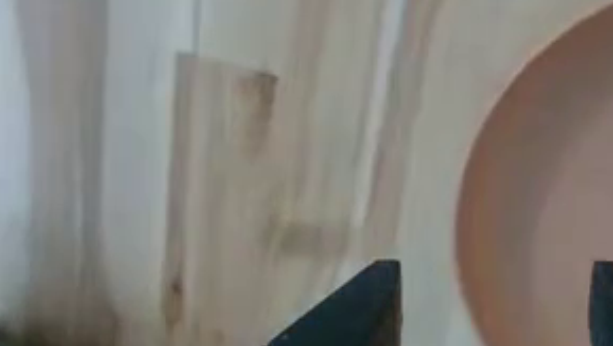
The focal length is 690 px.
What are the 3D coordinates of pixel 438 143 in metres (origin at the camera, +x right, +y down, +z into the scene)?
(0.050, -0.011, 0.255)

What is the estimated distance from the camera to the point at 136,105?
30.3 centimetres

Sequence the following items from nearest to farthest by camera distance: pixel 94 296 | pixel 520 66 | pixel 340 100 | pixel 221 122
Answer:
1. pixel 520 66
2. pixel 340 100
3. pixel 221 122
4. pixel 94 296

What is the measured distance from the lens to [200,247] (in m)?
0.314

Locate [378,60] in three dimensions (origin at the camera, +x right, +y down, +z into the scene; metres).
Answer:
(0.027, -0.042, 0.255)

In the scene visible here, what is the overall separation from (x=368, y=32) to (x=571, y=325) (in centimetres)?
13.7

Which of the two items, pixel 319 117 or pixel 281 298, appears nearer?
pixel 319 117

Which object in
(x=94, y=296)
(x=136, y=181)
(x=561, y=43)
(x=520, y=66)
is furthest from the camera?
(x=94, y=296)

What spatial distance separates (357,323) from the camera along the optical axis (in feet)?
0.267

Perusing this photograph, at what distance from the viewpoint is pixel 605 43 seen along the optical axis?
211mm

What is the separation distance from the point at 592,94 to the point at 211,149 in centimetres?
15.5

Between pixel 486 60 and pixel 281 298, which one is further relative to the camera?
pixel 281 298

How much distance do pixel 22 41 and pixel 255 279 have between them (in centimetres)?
14.0

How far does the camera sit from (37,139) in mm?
330

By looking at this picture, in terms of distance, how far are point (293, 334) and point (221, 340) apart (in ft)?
0.838

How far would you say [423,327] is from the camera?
28.3 cm

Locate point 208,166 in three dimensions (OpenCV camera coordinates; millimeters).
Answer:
(-39, -3, 299)

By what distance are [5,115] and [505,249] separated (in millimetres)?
228

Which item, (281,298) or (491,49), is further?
(281,298)

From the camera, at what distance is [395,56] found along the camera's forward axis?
9.89 inches

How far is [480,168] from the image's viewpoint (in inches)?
9.30

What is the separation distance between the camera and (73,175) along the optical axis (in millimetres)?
329

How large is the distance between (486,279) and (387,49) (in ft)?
0.305
